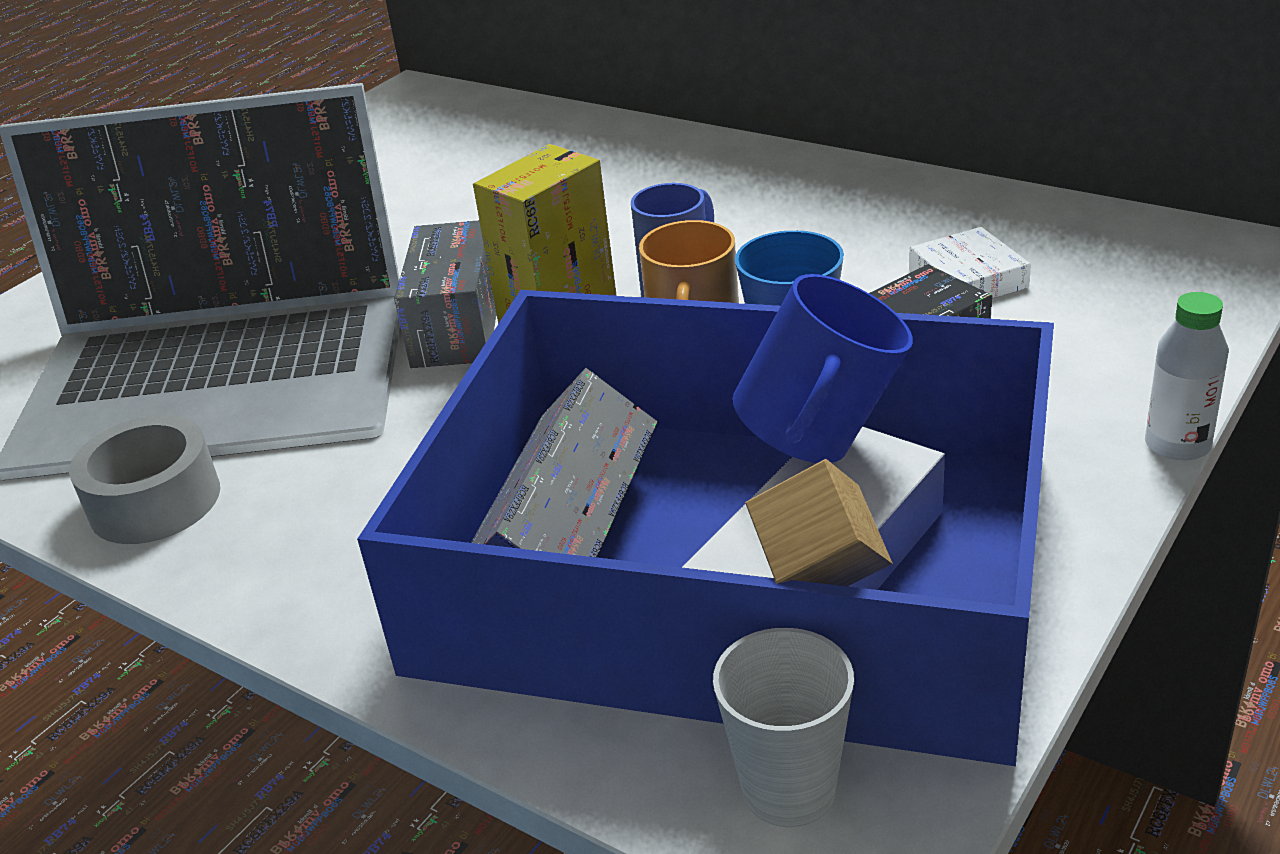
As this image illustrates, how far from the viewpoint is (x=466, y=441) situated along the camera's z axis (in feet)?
3.257

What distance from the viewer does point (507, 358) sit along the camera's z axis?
105.4 cm

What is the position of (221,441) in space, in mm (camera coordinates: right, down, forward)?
(-345, 12, 1154)

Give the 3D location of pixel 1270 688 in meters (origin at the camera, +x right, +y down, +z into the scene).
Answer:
(0.842, 0.349, 1.869)

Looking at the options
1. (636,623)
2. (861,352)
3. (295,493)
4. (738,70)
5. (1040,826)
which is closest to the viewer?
(636,623)

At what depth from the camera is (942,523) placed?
998mm

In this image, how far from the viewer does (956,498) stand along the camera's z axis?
1.018 metres

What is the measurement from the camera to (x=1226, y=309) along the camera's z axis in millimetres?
1189

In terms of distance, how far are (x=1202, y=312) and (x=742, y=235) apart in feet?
1.674

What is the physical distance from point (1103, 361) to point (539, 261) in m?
0.469

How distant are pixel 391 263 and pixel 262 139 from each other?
15.9cm

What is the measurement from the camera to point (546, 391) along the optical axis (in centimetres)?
113.4

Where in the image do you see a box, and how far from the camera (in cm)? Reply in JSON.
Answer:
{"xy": [445, 295], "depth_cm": 119.4}

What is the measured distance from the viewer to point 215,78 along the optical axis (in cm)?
411.3

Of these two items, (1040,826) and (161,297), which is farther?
(1040,826)

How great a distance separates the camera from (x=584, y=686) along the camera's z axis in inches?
34.86

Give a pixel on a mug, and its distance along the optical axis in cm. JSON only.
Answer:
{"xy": [821, 368], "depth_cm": 91.3}

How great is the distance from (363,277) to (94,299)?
0.253 m

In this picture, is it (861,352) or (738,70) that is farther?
(738,70)
